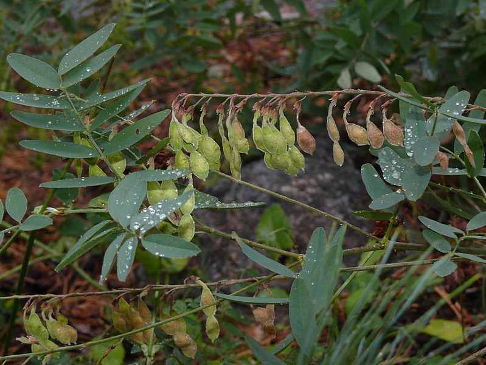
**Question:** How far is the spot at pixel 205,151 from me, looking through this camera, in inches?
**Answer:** 23.9 inches

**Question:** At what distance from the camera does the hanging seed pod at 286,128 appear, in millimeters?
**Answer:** 608 millimeters

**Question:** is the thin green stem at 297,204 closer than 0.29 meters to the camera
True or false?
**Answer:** False

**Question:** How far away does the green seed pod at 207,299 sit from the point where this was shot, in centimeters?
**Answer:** 59.5 centimeters

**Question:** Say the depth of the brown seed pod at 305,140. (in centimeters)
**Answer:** 60.8 centimeters

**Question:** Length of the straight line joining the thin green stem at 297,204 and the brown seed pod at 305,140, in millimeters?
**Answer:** 52 millimeters

